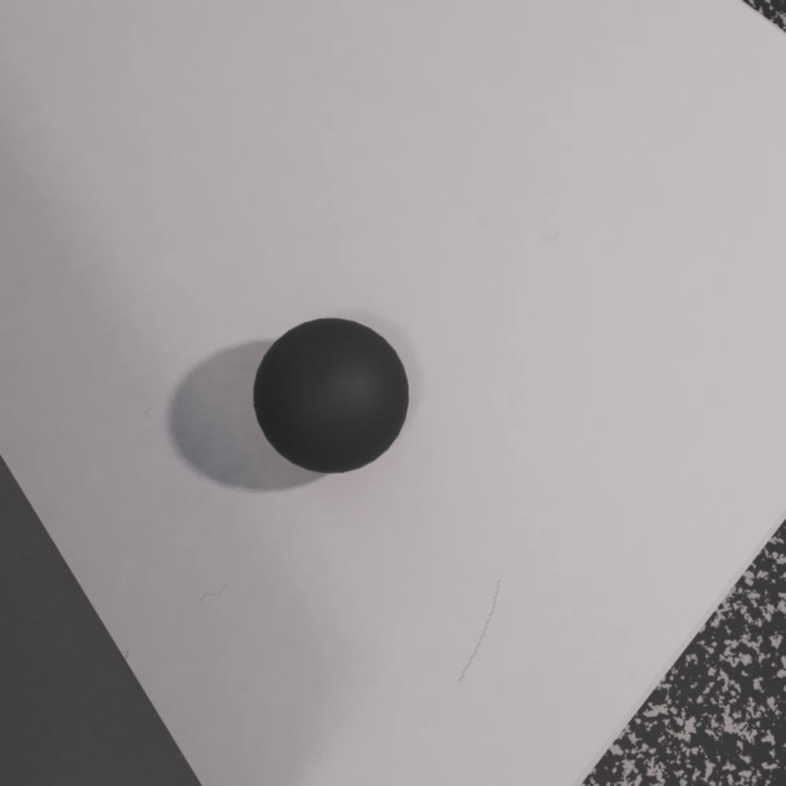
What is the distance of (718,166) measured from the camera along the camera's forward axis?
366mm

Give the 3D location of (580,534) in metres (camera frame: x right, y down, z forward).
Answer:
(0.050, 0.037, 0.346)

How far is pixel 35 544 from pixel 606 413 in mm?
153

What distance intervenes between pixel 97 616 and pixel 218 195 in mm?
120

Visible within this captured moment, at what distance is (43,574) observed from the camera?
309 millimetres

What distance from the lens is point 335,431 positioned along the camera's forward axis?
1.033 feet

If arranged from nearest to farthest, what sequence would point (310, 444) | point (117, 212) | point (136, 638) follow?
point (310, 444) → point (136, 638) → point (117, 212)

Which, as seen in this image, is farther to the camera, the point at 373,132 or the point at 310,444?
the point at 373,132

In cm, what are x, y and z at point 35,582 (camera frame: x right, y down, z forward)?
(-8.1, 4.3, 29.6)

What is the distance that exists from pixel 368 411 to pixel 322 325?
2.5cm

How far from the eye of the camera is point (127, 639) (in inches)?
13.41

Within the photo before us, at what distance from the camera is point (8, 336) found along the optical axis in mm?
356

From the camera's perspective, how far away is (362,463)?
326 millimetres

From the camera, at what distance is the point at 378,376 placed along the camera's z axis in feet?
1.042

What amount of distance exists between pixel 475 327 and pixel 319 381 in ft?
0.201

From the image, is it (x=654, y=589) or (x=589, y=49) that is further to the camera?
(x=589, y=49)

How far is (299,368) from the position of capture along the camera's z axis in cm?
31.5
